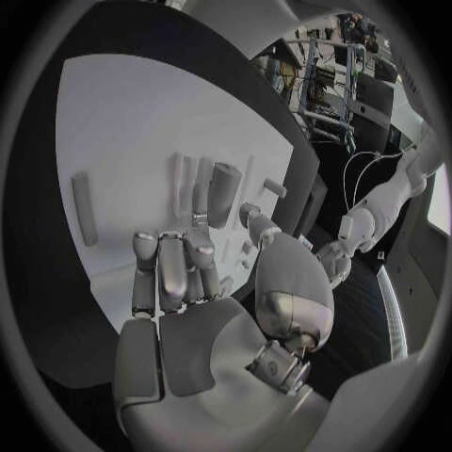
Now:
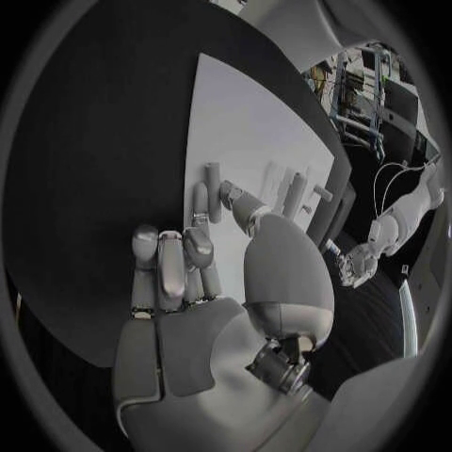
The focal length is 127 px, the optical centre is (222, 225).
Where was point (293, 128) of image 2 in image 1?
[213, 107]
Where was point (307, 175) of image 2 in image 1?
[248, 167]
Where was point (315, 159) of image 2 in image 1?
[262, 147]
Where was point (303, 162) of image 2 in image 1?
[240, 151]
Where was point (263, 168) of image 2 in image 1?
[164, 165]
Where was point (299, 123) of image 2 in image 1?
[225, 101]
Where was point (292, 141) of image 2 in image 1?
[213, 124]
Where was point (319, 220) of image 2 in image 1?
[283, 219]
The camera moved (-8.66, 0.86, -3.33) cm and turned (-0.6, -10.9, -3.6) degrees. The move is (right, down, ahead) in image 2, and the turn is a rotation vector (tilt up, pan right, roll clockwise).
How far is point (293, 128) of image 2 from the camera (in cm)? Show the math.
Match in image 1: (213, 107)
Lens distortion: too large to triangulate
Depth by eye ≈ 15.0 cm
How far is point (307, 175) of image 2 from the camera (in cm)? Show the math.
Match in image 1: (248, 167)
Lens distortion: too large to triangulate
Depth by eye ≈ 21.1 cm
